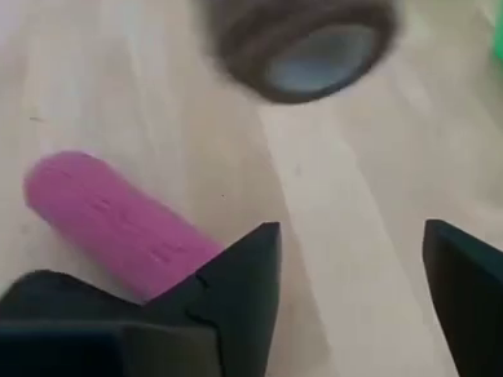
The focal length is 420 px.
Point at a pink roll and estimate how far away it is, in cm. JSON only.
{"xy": [137, 239], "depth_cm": 16.8}
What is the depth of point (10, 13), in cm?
30.4
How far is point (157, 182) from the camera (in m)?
0.230
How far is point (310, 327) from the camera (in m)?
0.191
